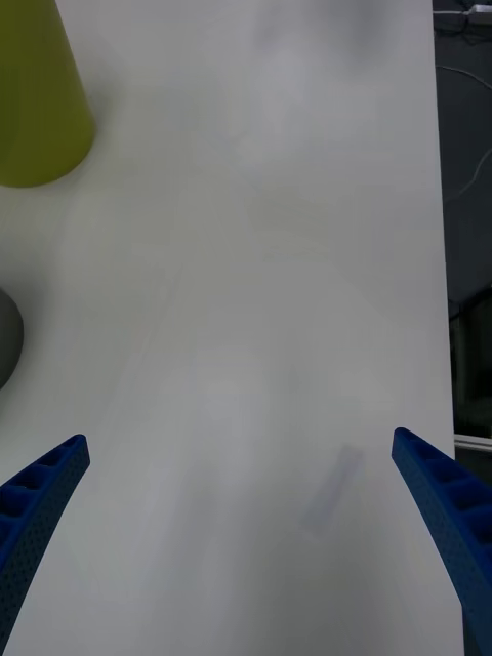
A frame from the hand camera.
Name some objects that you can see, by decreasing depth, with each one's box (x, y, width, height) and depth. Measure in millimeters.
- white cable: [443, 148, 49, 56], 1490 mm
- yellow-green cup: [0, 0, 95, 187], 424 mm

